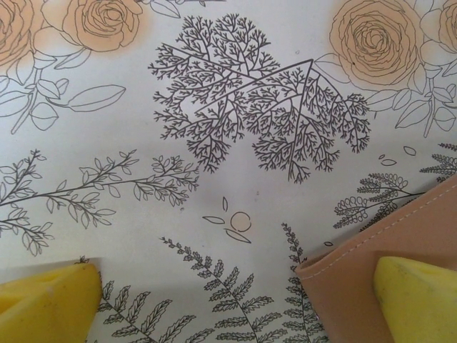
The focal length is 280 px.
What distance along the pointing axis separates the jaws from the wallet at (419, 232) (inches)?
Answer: 0.2
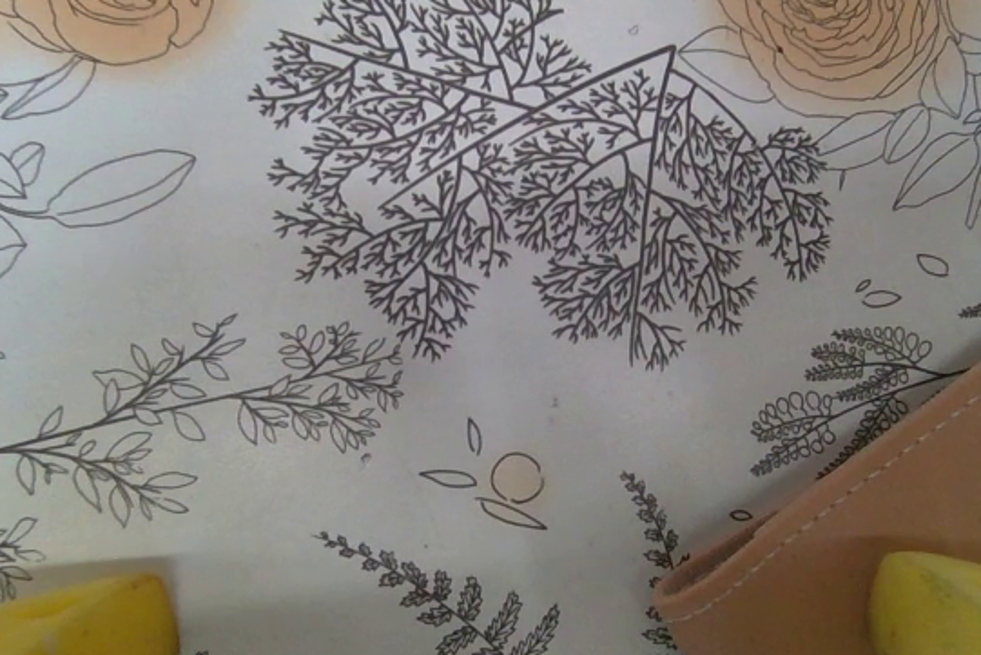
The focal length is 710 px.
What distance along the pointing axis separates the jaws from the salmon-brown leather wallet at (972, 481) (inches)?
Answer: 0.4
